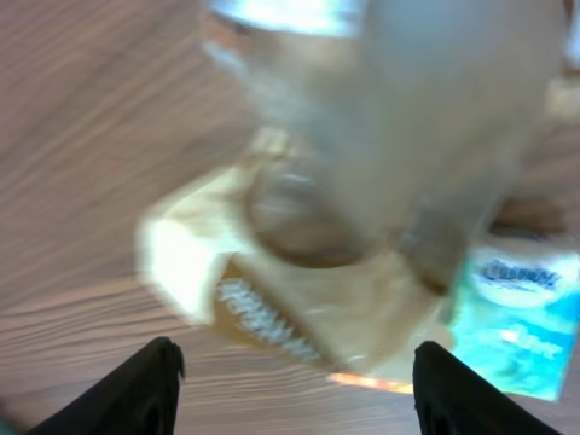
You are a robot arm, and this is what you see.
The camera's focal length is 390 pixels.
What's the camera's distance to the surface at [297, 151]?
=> Somewhere near 18.8 centimeters.
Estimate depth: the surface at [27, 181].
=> Approximately 23.9 centimeters.
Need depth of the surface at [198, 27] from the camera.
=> Approximately 17.7 centimeters.
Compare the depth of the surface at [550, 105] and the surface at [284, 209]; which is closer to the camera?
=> Should be the surface at [550, 105].
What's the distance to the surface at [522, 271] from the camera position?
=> About 15.6 centimeters from the camera.
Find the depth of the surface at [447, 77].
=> Around 15.9 centimeters.
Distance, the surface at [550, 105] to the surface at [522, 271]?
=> Looks like 6.8 centimeters.
